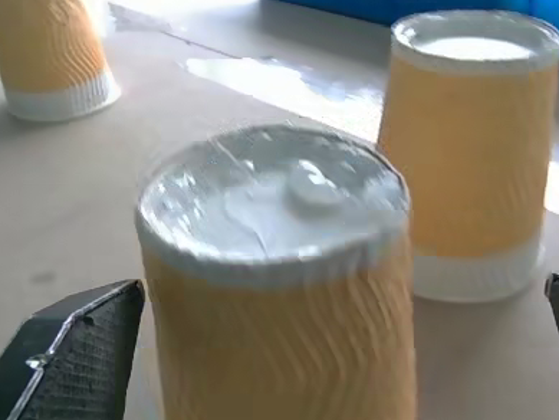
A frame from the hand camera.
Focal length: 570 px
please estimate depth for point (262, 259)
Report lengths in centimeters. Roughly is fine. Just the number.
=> 9
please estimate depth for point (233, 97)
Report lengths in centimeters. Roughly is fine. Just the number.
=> 37
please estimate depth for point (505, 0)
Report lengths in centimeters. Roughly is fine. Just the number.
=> 38
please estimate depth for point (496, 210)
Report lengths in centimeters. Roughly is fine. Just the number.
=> 18
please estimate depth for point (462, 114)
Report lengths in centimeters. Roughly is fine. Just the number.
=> 17
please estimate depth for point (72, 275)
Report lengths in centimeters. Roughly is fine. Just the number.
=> 22
